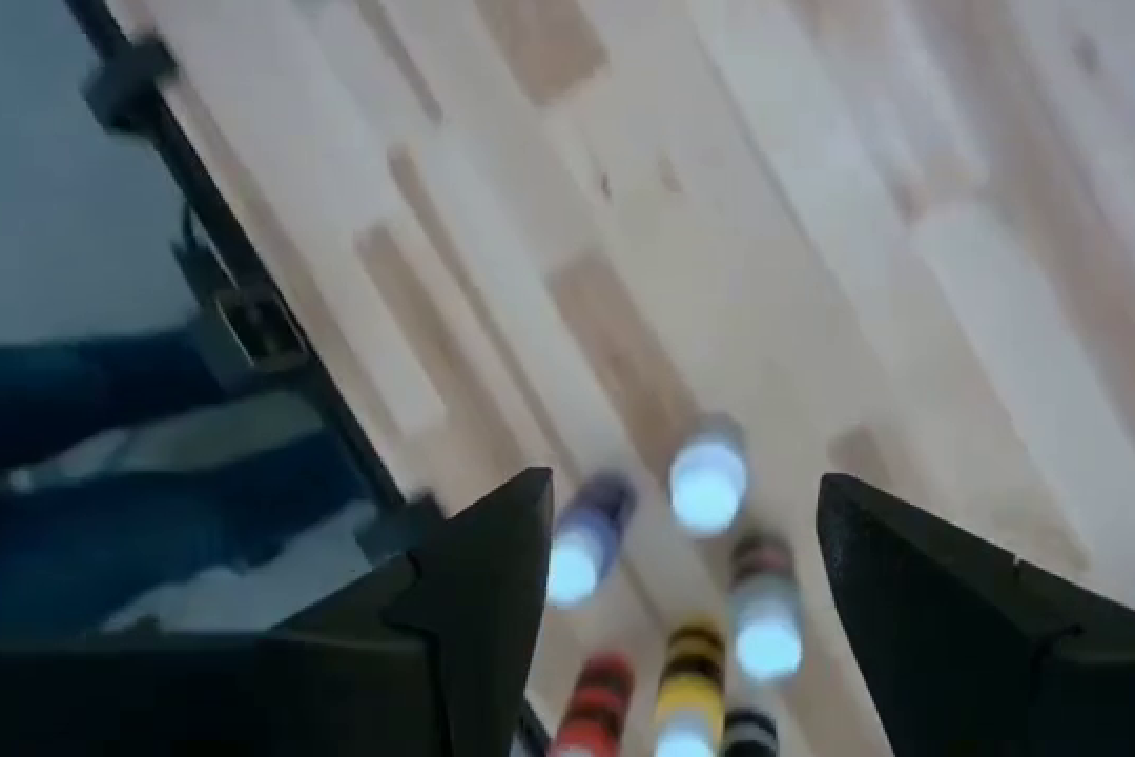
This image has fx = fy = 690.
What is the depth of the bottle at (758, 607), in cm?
30.0
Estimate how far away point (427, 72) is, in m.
0.366
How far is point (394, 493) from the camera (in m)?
0.411
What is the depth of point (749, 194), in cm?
34.9
